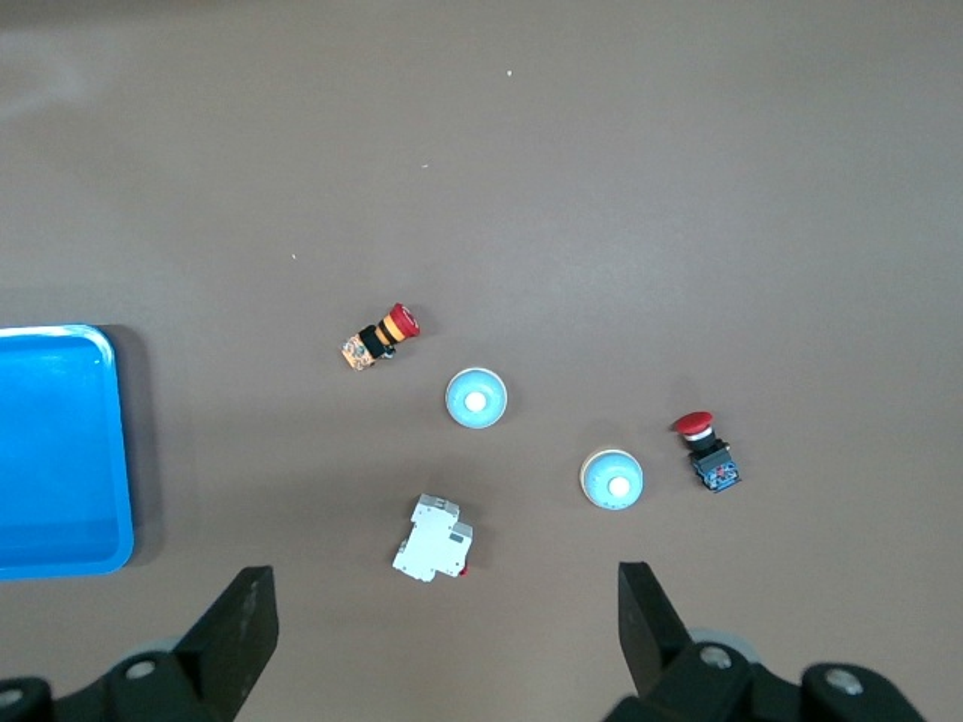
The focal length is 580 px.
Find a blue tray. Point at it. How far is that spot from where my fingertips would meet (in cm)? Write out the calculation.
Where the fingertips would meet: pixel (446, 575), depth ~ 16.4 cm
Blue tray: pixel (65, 495), depth ~ 62.7 cm
Forward = object depth - fingertip depth = 62.7 - 16.4 = 46.3 cm
Right of the fingertips ~ -44.5 cm
Down from the fingertips ~ 8.4 cm
Straight-line distance = sqrt(forward**2 + right**2 + down**2) = sqrt(46.3**2 + (-44.5)**2 + 8.4**2) = 64.8 cm
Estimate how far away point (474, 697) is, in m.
0.640
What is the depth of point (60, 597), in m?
0.639
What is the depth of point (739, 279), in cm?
60.4
